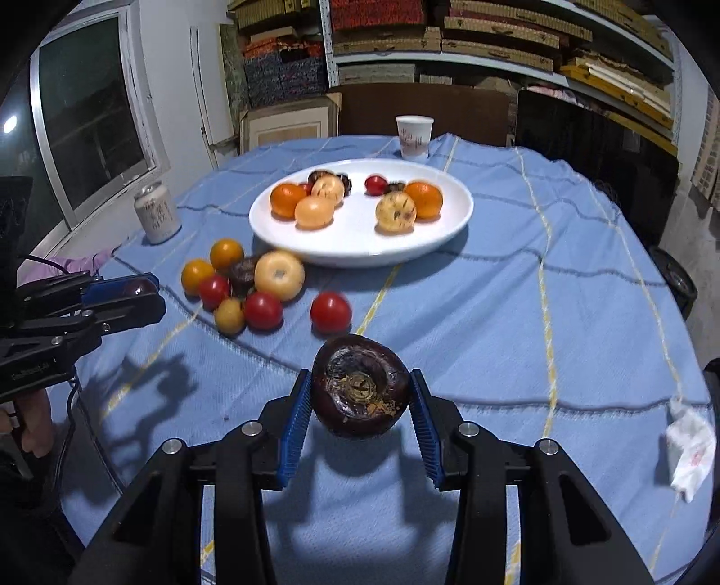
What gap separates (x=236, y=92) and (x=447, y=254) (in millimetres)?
1783

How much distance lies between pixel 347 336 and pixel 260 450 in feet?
0.210

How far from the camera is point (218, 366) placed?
7.57 inches

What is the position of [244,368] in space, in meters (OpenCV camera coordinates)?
(-0.088, 0.046, 0.191)

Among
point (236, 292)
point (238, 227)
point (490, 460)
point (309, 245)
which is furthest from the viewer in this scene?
point (238, 227)

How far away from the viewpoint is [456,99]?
957mm

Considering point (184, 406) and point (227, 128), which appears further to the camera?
point (227, 128)

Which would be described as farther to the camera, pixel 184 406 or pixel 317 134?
pixel 317 134

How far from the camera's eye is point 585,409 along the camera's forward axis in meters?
0.136

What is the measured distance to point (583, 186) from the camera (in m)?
0.375

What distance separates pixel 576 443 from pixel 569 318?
0.376 ft

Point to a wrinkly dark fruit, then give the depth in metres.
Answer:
(360, 391), 0.106 metres

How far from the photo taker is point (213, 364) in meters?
0.194

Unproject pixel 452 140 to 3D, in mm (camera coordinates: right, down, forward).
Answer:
(215, -399, 552)

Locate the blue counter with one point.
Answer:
(562, 315)

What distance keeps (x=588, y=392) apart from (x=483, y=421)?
0.294 feet

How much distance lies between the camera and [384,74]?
3.321 feet

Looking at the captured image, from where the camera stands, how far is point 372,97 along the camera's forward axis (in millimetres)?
1078

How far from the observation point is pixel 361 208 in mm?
328
